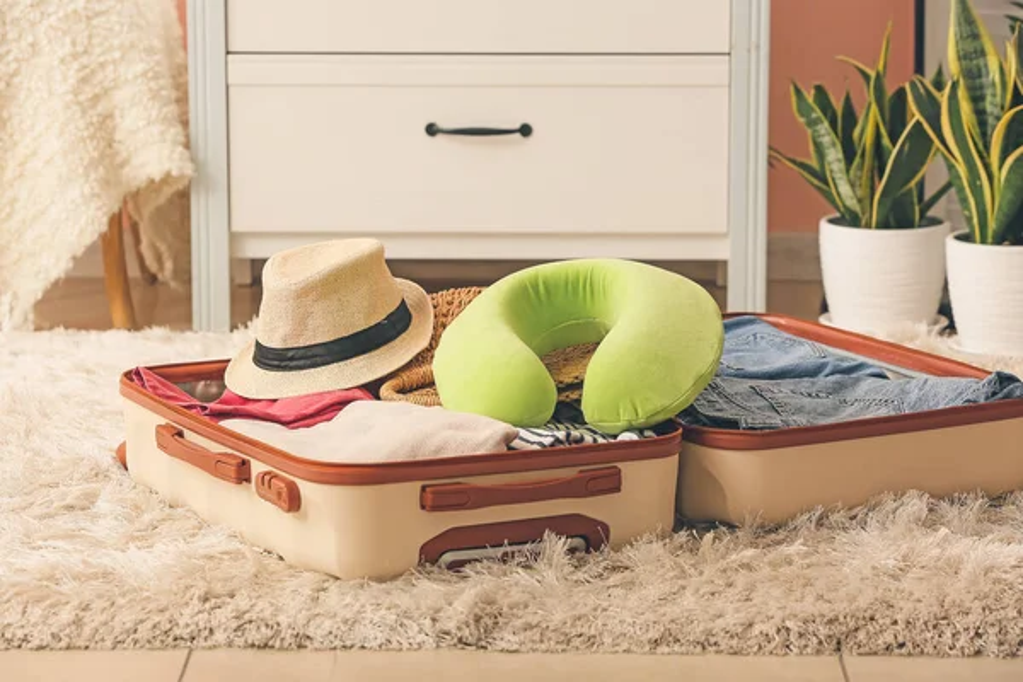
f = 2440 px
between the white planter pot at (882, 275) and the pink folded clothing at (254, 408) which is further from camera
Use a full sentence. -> Given the white planter pot at (882, 275) and the pink folded clothing at (254, 408), the farther one from the lens is the white planter pot.
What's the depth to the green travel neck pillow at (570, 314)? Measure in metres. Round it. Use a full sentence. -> From where the picture was taken, the green travel neck pillow at (570, 314) is about 2.47 metres away.
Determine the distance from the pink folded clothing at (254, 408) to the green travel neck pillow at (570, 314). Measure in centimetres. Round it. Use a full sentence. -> The distance separating the pink folded clothing at (254, 408) and the green travel neck pillow at (570, 314) is roughly 33 centimetres.
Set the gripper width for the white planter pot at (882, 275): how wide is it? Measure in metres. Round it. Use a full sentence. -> Edge to edge, the white planter pot at (882, 275) spans 0.16 metres.
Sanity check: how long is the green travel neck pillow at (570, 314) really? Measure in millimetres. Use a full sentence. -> The longest side of the green travel neck pillow at (570, 314) is approximately 281 millimetres.
